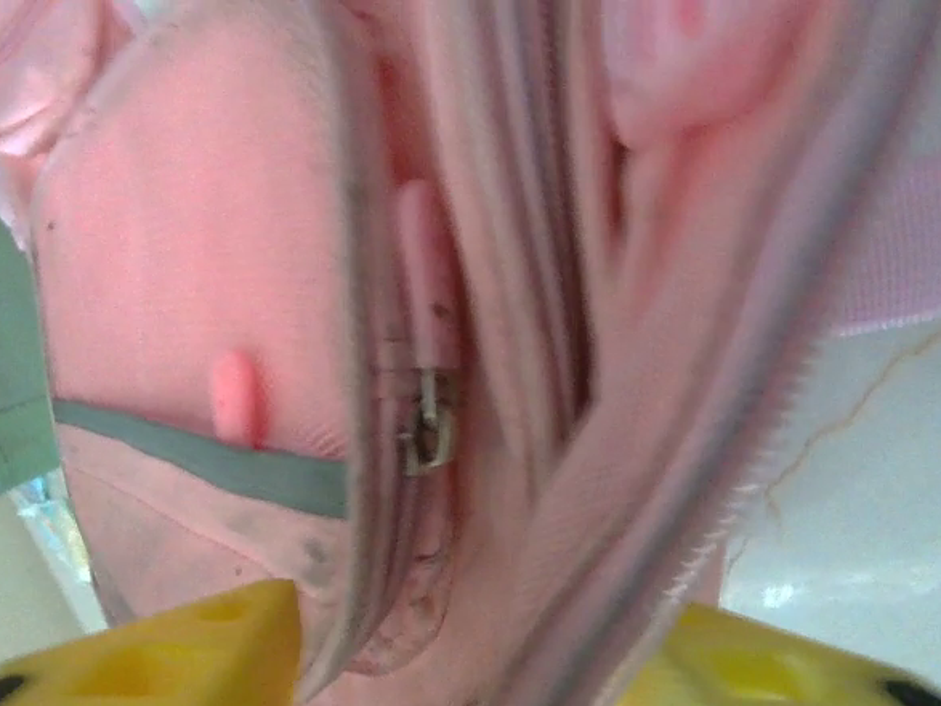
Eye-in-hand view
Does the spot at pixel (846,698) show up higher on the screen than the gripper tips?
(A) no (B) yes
A
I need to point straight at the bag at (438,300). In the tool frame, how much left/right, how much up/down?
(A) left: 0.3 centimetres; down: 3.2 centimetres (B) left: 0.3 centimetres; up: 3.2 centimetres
B
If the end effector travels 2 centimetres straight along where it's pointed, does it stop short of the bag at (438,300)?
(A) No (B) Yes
B
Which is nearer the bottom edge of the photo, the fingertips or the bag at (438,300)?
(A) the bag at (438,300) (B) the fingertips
B
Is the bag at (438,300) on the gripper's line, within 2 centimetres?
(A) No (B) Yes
A
